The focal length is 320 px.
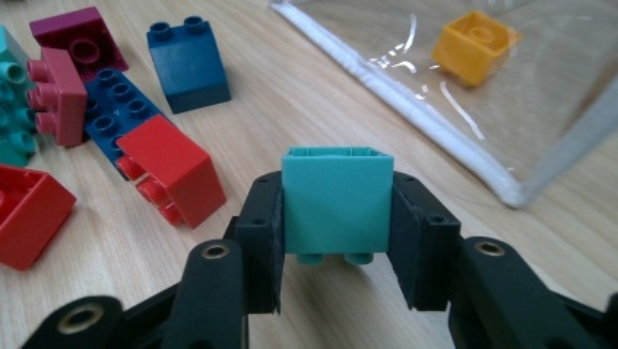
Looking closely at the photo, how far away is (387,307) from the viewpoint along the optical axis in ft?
0.371

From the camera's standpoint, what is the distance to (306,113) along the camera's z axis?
167 mm

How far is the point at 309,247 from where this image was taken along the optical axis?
8.9 centimetres

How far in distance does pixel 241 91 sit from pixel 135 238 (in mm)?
94

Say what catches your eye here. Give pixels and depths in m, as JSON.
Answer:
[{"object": "orange block", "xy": [475, 47], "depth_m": 0.161}, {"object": "teal block", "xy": [335, 208], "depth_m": 0.087}]

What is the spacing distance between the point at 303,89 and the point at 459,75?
0.288 feet

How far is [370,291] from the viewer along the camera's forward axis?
11.6 cm

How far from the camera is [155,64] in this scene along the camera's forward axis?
0.153 meters

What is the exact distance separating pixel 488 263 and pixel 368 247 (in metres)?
0.032

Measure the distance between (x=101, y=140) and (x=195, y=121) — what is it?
0.042m

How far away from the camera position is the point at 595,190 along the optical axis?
142mm

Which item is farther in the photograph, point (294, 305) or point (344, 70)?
point (344, 70)

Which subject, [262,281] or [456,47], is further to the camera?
[456,47]

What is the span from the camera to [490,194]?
140 mm

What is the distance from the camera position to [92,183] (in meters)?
0.141

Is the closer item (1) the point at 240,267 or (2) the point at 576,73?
(1) the point at 240,267

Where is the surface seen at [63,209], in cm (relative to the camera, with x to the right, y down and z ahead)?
(-9.7, 1.4, 12.5)

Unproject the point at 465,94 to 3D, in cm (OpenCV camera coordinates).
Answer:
(8.8, -4.5, 17.8)
